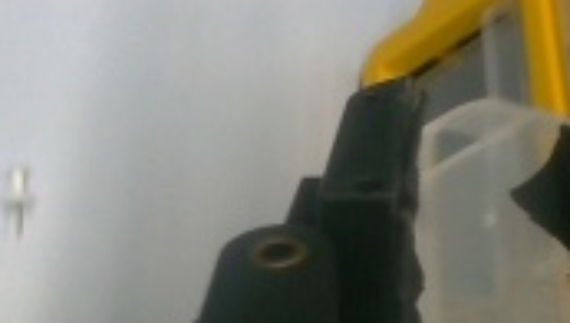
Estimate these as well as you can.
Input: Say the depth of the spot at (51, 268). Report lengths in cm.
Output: 26.2
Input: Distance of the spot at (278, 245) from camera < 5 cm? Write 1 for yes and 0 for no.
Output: 0
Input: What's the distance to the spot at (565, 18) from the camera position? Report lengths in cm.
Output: 25.5
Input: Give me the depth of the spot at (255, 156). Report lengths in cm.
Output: 31.6
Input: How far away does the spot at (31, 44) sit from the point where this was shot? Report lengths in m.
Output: 0.283
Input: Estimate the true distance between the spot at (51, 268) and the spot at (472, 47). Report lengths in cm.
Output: 18.2
